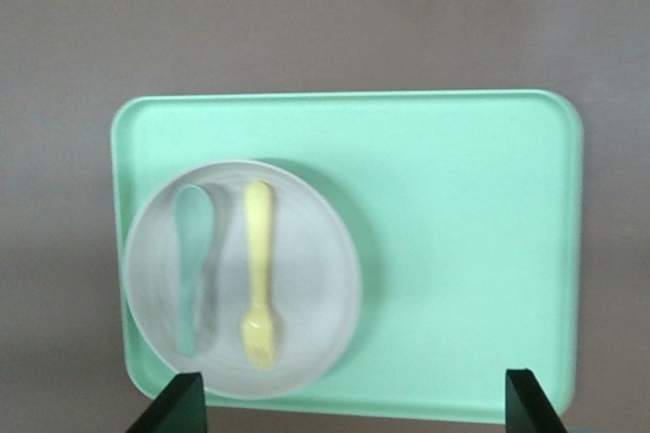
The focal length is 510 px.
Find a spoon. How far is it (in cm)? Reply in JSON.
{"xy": [194, 204], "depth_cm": 40.8}
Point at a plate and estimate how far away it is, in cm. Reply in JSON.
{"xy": [314, 255], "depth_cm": 41.8}
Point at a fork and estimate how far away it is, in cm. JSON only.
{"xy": [256, 325], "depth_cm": 42.0}
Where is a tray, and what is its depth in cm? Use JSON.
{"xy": [452, 187], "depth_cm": 40.0}
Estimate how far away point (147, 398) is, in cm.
45.8
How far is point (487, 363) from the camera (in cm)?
41.1
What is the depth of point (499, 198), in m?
0.395
